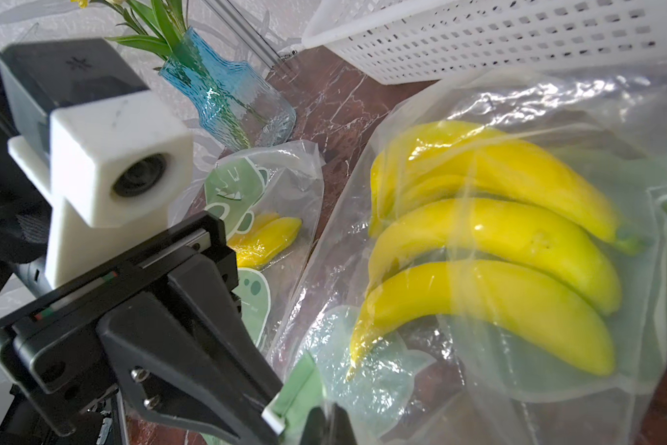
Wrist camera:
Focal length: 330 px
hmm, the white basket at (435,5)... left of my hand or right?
right
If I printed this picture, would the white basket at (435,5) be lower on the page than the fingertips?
no
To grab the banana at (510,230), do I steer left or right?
right
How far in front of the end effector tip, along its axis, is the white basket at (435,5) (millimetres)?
187
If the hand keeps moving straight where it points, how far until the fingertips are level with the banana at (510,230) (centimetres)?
9.3
